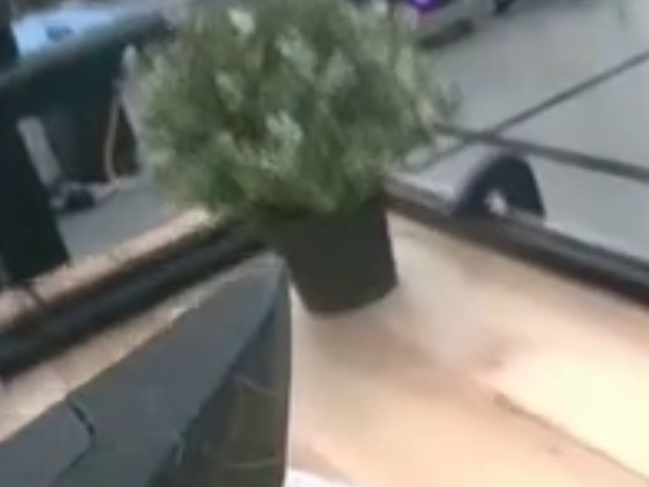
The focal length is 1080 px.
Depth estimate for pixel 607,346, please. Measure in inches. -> 22.0 in
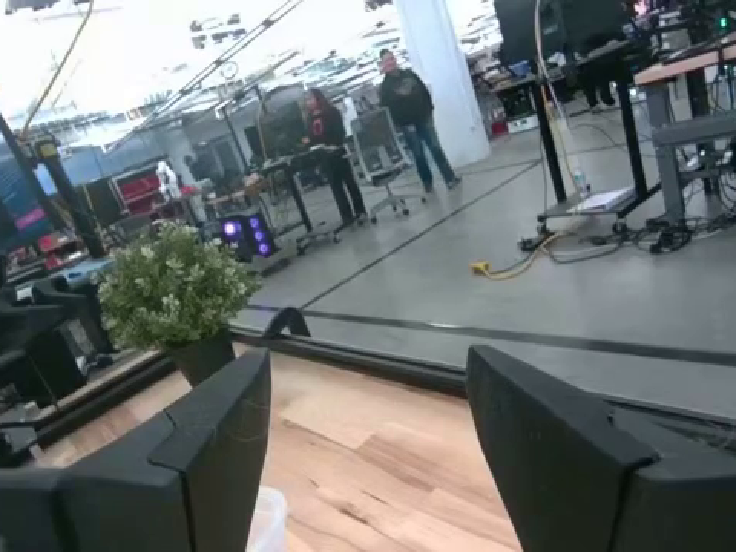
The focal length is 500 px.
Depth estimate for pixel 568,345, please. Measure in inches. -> 86.5 in
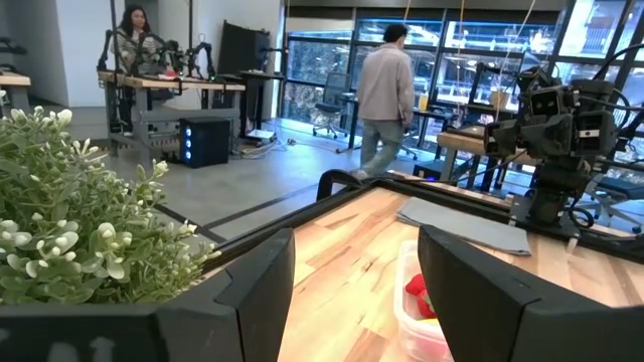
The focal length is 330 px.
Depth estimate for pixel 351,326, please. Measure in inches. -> 13.8 in
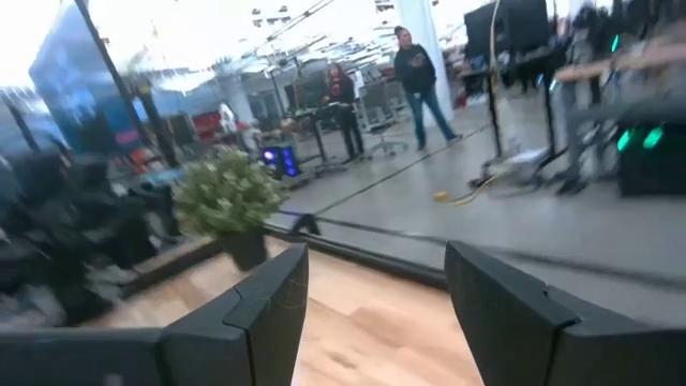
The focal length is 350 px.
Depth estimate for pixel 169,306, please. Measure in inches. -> 22.9 in
